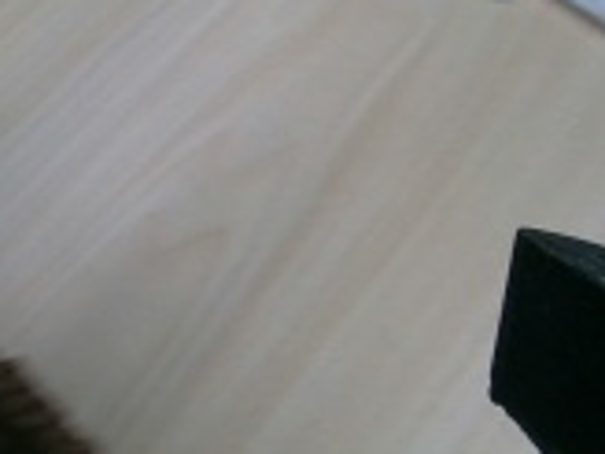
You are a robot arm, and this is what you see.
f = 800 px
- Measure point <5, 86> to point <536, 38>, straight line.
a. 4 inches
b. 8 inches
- b. 8 inches
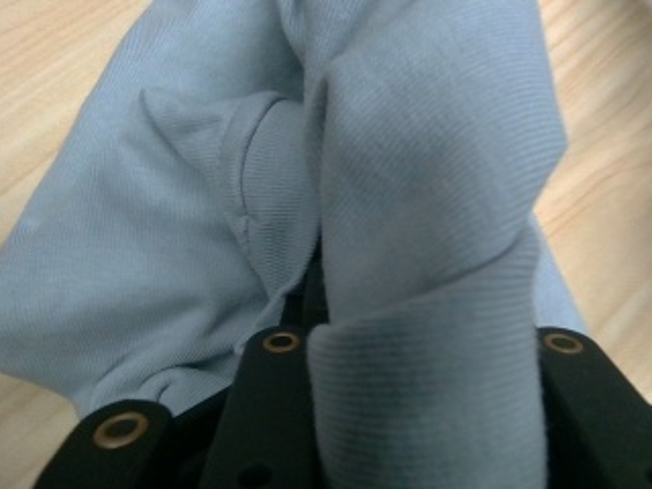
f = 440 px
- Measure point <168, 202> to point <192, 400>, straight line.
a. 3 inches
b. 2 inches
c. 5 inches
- b. 2 inches
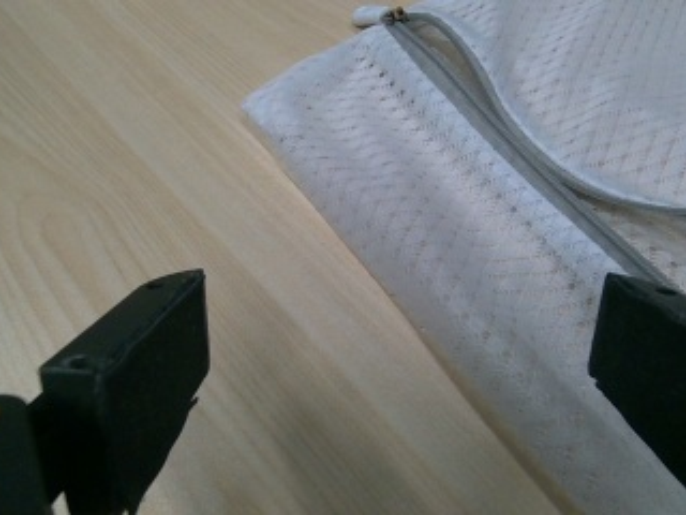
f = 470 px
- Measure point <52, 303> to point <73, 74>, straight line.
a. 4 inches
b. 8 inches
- a. 4 inches
